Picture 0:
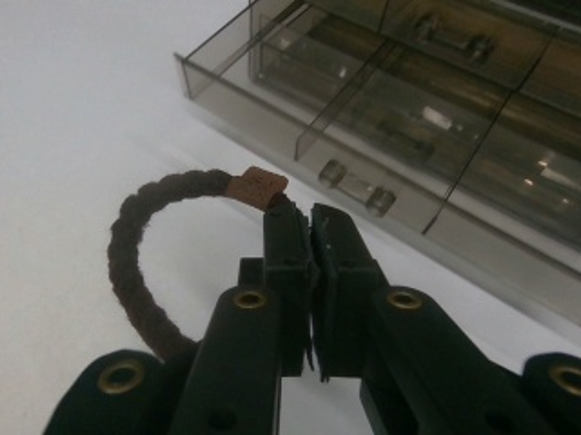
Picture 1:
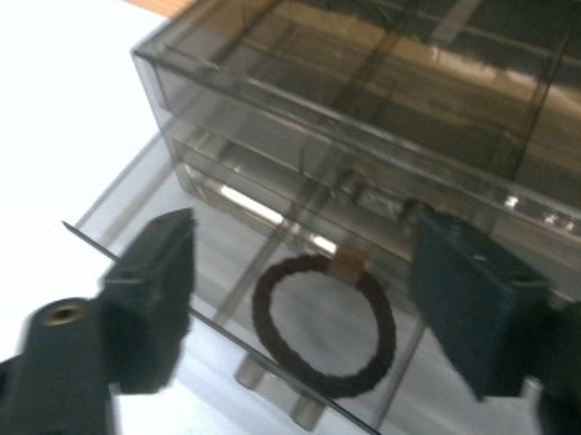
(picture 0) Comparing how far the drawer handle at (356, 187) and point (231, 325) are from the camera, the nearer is point (231, 325).
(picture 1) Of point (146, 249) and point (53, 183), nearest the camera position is point (146, 249).
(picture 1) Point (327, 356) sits 20.0cm from the camera.
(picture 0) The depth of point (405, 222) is 18.7cm.
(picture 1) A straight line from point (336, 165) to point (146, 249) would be 8.9cm long.
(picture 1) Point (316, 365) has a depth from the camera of 19.8cm.
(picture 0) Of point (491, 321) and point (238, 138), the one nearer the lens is point (491, 321).
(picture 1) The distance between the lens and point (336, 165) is 15.1cm.
